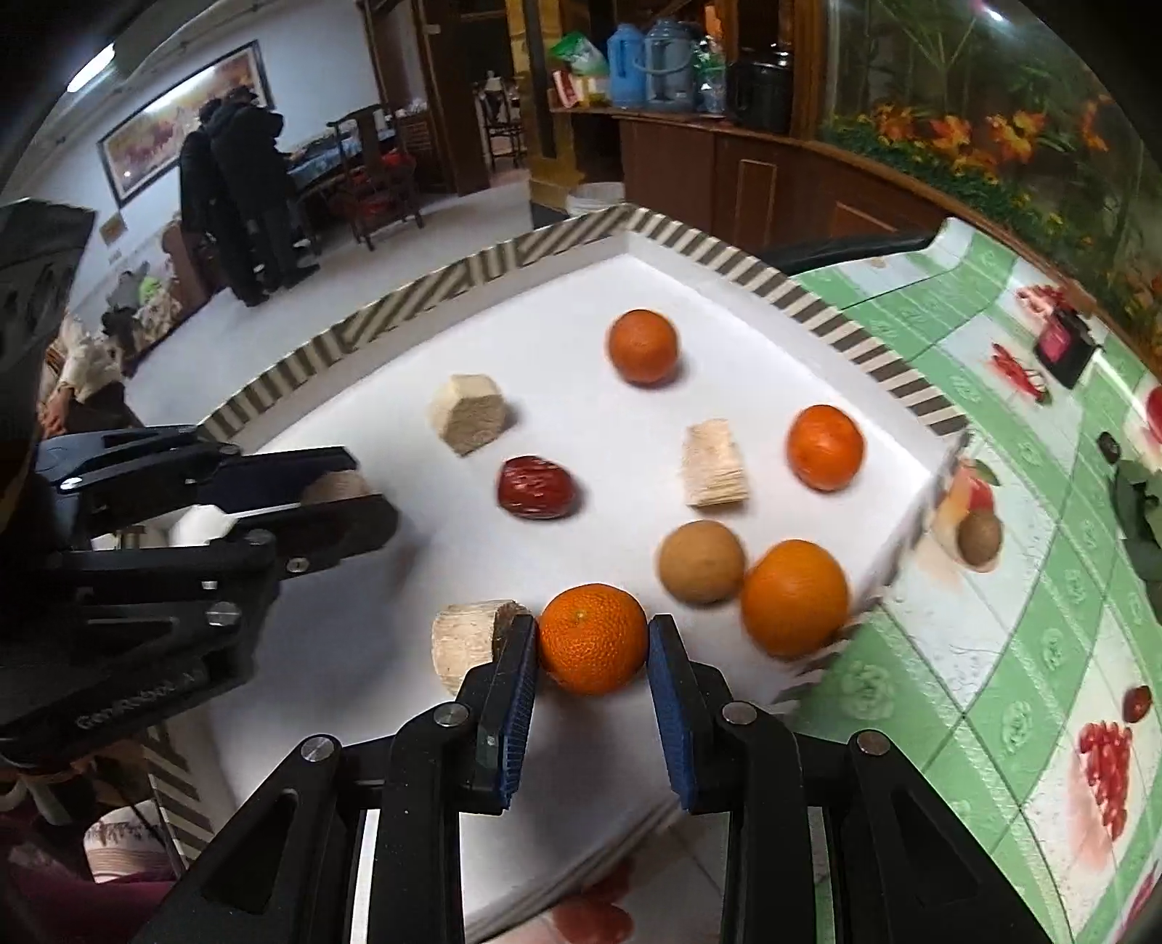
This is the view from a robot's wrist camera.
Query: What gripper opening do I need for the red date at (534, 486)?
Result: The red date at (534, 486): about 2.6 centimeters.
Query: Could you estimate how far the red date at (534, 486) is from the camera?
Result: Somewhere near 14.6 centimeters.
